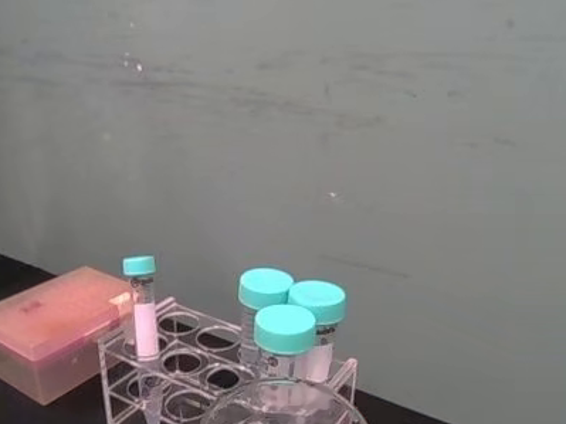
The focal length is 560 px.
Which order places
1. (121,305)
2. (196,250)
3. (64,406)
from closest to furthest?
1. (64,406)
2. (121,305)
3. (196,250)

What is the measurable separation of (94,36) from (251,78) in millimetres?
294

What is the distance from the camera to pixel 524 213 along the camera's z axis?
62.4 centimetres

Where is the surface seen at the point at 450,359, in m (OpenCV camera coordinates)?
(0.213, 0.189, 0.717)

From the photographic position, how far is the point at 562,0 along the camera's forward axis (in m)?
0.554

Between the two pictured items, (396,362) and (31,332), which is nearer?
(31,332)

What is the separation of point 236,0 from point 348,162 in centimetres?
25.0

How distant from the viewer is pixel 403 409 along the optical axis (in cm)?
41.7

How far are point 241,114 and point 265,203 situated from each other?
0.127 metres

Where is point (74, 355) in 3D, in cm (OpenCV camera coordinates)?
(-16.3, 11.2, 41.9)

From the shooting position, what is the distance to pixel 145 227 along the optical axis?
932 millimetres

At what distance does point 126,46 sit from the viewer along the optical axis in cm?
83.4

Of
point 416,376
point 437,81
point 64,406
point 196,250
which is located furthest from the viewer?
point 196,250

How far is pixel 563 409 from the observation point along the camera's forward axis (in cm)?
66.2

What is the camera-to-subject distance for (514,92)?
0.596 metres

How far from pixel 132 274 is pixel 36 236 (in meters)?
0.850

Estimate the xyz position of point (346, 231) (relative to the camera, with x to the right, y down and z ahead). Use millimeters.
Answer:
(82, 27, 739)

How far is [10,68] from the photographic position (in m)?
0.992

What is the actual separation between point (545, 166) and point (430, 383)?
1.042 feet

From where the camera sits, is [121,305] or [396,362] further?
[396,362]

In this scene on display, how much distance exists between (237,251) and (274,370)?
1.785ft

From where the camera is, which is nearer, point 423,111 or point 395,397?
point 423,111

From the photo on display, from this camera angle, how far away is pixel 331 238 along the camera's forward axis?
75.3 cm
